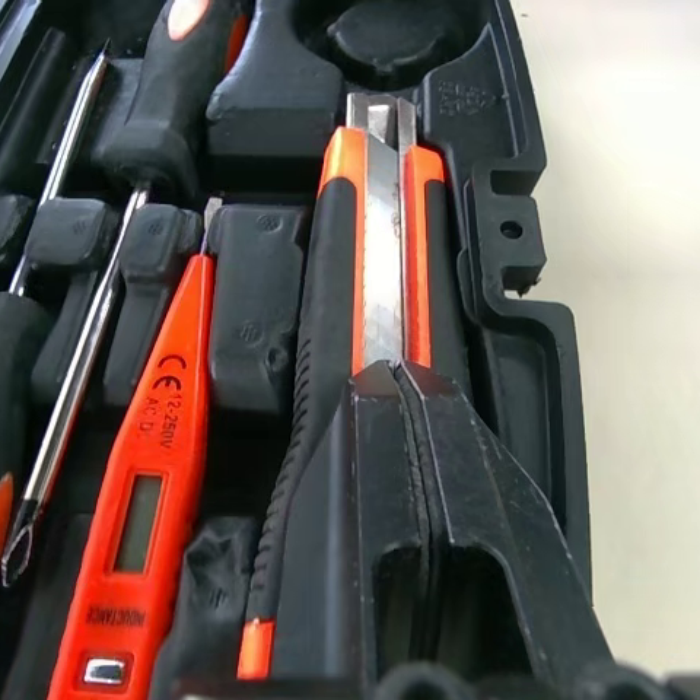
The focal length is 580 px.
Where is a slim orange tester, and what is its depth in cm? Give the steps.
Pixel: (143, 496)
Opposite edges: (107, 471), (199, 495)
Apparent size = √((199 − 107)² + (495 − 471)²) = 95 px
Actual size ≈ 1.7 cm
Distance from the camera = focal length × actual size / apparent size = 580 × 1.7 / 95 = 10.4 cm
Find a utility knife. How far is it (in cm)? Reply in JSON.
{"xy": [376, 235], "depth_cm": 12.2}
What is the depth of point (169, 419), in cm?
11.1
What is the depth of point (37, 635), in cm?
10.2
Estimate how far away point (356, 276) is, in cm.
11.6
